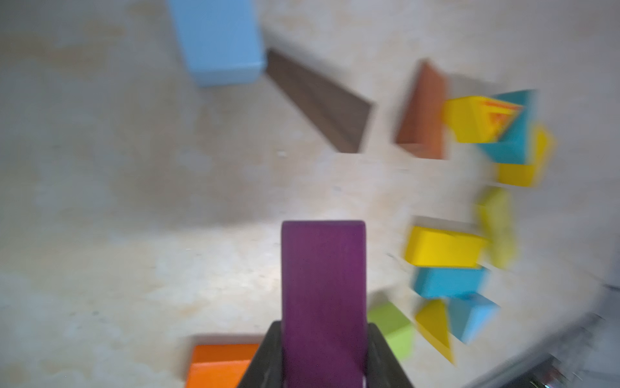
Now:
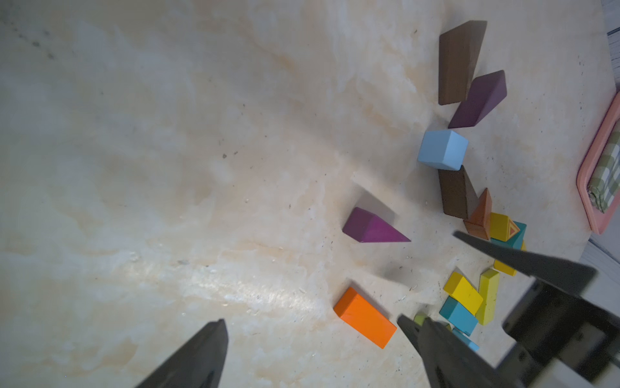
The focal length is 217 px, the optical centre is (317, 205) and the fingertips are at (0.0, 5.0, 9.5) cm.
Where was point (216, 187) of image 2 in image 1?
out of view
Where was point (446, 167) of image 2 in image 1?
[246, 72]
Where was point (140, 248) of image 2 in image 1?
out of view
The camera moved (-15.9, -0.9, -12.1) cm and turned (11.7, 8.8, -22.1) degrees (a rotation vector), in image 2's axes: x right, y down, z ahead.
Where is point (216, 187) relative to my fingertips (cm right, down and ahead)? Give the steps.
In image 1: out of view, so can't triangulate
Depth by eye ~ 15.1 cm
Right of the camera = (x - centre x) * depth / focal length = (216 - 317) * 15.1 / 217 = -7.0 cm
Down from the camera = (y - centre y) * depth / focal length = (187 - 205) * 15.1 / 217 = -1.3 cm
From the fingertips = (right, down, depth) - fingertips = (-7.0, -1.3, 15.1) - (0.0, 5.0, 9.5) = (-7.0, -6.3, 5.6) cm
Would closing now pinch that exact spot? no
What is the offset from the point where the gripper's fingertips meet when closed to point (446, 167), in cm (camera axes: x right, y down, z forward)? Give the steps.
In image 1: (246, 72)
Lens distortion: small
Without the rotation = (246, 72) rotated by (-11.7, -8.8, 22.1) degrees = (263, 101)
Parallax in x = 263 - 446 = -183 px
Pixels from centre = 263 - 317 = -54 px
Depth = (focal length * move right - pixels from centre * move ahead) / parallax = (217 * (-15.9) - (-54) * (-12.1)) / (-183) = (-3450.3 - 653.4) / (-183) = -4103.7 / (-183) = 22.4 cm
Right of the camera = (x - centre x) * depth / focal length = (446 - 317) * 22.4 / 217 = 13.3 cm
Down from the camera = (y - centre y) * depth / focal length = (167 - 205) * 22.4 / 217 = -3.9 cm
From the fingertips = (right, down, depth) - fingertips = (13.3, -3.9, 22.4) - (0.0, 5.0, 9.5) = (13.3, -8.9, 12.9) cm
Would closing now pinch that exact spot? no
